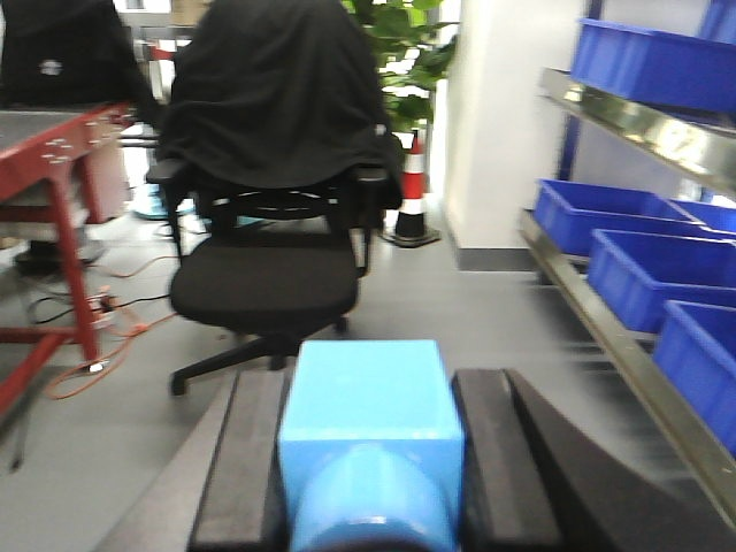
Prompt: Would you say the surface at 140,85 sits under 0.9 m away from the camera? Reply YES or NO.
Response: NO

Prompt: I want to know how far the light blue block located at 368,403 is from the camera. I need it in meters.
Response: 0.10

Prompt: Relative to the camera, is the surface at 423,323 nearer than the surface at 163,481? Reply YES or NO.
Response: NO

